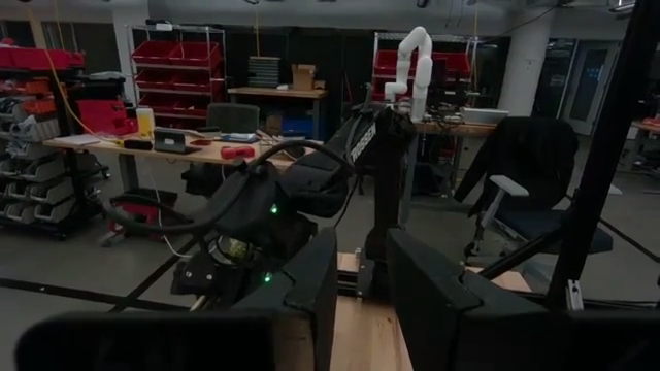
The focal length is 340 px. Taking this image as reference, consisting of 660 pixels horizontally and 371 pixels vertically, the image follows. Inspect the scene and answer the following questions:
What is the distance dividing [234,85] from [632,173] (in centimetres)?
645.0

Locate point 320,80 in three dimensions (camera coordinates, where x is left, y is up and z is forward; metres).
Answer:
(0.185, 1.694, 5.230)

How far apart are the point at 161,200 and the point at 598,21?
19.923ft

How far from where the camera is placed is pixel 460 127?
2444mm

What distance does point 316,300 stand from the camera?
0.062m

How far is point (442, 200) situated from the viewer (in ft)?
9.913

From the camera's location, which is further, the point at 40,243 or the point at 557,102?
the point at 557,102

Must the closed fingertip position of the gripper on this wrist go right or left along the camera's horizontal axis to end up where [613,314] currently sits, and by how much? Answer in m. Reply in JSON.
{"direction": "right", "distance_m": 0.020}

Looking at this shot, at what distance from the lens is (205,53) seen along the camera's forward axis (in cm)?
503.3

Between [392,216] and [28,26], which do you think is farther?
[28,26]

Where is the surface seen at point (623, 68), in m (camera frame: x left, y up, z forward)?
(-0.473, 0.196, 0.537)

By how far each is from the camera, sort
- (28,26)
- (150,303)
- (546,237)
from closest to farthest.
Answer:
(546,237), (150,303), (28,26)

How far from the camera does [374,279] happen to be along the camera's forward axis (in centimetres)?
78.1

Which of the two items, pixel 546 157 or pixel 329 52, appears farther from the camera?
pixel 329 52

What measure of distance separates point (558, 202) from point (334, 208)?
232.0 cm

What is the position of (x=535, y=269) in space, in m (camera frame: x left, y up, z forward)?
(-1.296, -0.512, 2.108)

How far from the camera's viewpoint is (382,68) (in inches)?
187.88

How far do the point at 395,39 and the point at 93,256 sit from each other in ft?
15.227

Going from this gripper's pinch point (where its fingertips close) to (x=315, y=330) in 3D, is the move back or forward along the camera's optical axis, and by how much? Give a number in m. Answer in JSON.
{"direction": "back", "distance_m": 0.049}

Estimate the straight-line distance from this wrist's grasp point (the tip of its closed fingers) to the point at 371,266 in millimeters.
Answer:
709

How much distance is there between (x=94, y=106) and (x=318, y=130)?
2.991 metres

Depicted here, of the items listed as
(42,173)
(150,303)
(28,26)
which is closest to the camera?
(150,303)

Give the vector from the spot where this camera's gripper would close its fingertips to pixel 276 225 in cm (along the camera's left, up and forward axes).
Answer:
(6.6, -1.8, 22.9)

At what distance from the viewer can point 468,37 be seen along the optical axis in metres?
4.891

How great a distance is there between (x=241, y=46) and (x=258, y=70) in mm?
459

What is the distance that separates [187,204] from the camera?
322.5 centimetres

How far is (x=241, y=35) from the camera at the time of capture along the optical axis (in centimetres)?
523.3
